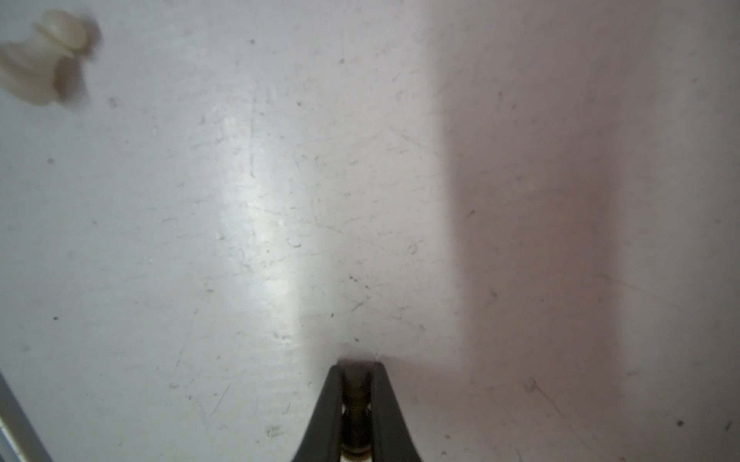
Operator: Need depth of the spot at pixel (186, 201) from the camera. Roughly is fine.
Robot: 8 cm
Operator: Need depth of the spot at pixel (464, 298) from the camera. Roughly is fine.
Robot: 9 cm
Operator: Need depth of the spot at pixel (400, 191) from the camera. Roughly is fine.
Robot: 8 cm
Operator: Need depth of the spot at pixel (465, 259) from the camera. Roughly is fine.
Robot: 9 cm
